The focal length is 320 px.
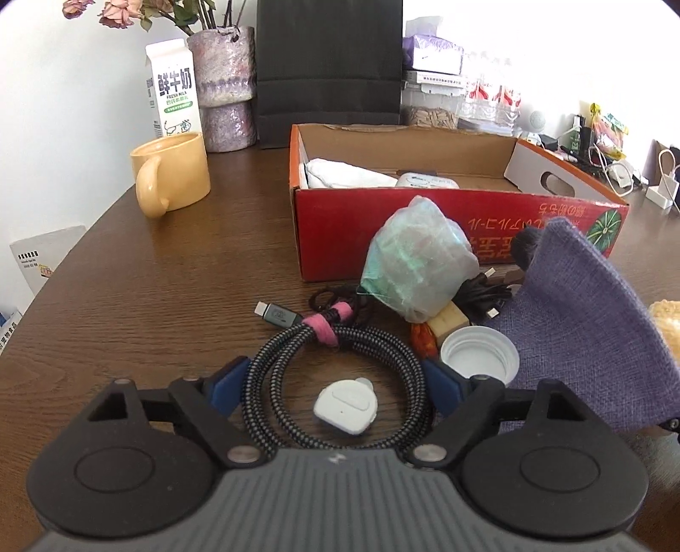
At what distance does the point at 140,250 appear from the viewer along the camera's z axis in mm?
268

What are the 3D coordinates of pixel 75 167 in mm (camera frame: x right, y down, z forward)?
(-678, -285, 570)

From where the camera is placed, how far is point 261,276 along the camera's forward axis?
0.234 metres

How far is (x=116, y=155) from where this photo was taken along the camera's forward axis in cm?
58.3

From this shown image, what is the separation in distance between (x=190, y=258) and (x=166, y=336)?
0.091 metres

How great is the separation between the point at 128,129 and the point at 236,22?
362mm

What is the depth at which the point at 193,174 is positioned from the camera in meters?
0.330

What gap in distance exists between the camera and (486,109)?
1.892 feet

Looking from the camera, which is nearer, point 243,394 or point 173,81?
point 243,394

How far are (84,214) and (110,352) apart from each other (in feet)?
2.493

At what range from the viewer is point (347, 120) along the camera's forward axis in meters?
0.524

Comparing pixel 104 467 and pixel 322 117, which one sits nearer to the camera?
pixel 104 467

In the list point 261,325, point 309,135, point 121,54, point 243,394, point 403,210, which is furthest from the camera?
point 121,54

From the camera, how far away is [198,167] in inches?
13.22

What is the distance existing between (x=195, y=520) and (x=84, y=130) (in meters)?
0.867

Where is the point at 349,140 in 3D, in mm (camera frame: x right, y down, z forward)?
(12, -172, 379)

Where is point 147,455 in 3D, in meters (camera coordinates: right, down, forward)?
(-0.040, 0.037, 0.049)

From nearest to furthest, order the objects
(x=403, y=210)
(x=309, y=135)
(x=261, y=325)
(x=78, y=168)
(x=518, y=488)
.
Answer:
(x=518, y=488)
(x=403, y=210)
(x=261, y=325)
(x=309, y=135)
(x=78, y=168)

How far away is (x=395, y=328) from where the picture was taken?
18.8 centimetres

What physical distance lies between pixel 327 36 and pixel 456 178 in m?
0.331

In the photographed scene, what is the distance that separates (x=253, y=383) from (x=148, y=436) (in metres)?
0.078

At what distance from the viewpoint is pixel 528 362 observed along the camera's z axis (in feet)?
0.461

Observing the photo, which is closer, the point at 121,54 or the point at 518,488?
the point at 518,488
